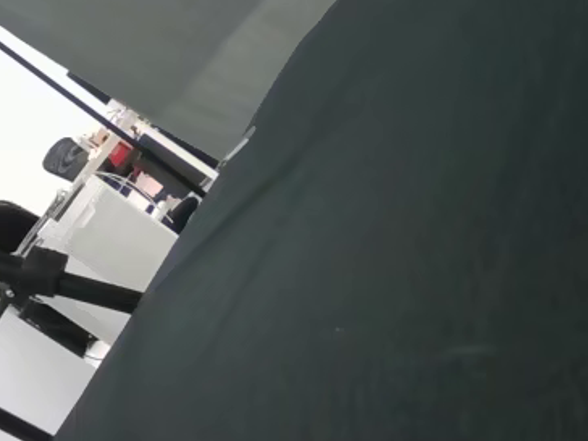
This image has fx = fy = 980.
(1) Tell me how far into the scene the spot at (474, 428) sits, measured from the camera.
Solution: Approximately 21.5 cm.
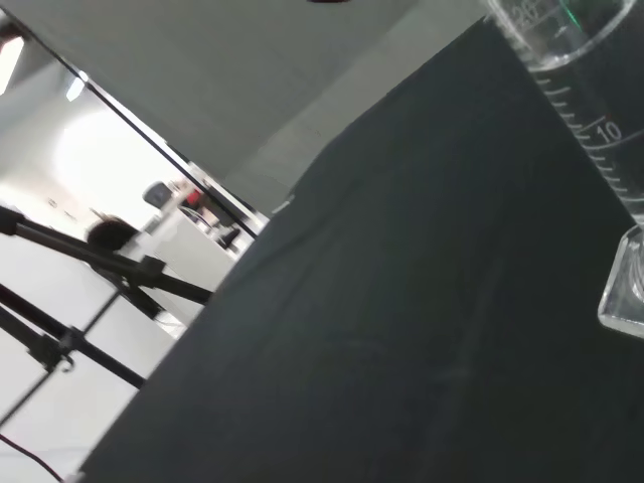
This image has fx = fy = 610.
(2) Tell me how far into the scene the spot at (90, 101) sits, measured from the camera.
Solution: Approximately 700.1 cm.
